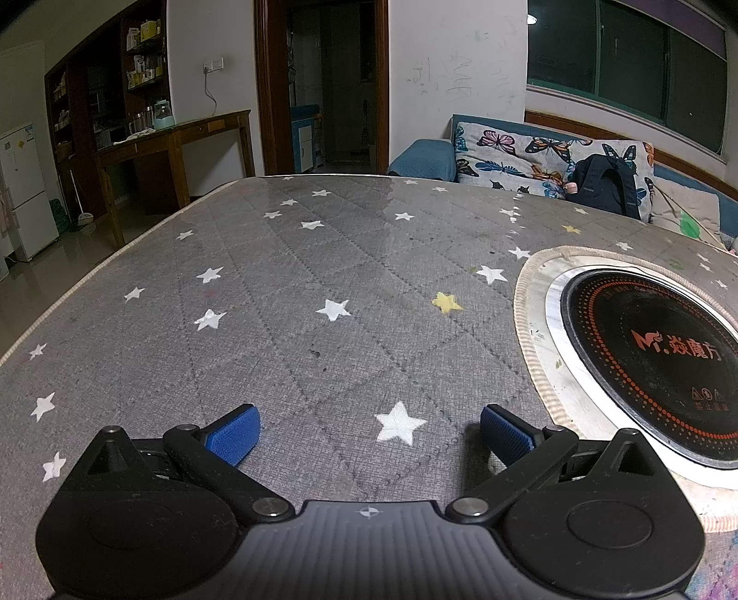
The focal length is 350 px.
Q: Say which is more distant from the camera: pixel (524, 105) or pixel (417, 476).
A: pixel (524, 105)
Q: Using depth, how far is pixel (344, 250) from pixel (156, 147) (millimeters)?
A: around 1662 mm
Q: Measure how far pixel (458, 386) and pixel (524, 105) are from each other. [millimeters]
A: around 1901 mm
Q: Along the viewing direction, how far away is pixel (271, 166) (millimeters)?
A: around 1985 mm
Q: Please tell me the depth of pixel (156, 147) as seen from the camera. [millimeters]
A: around 1272 mm
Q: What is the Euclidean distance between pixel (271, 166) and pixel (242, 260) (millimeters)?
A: around 2046 mm
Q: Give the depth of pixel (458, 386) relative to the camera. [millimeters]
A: around 165 mm
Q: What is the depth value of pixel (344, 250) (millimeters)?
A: around 283 mm
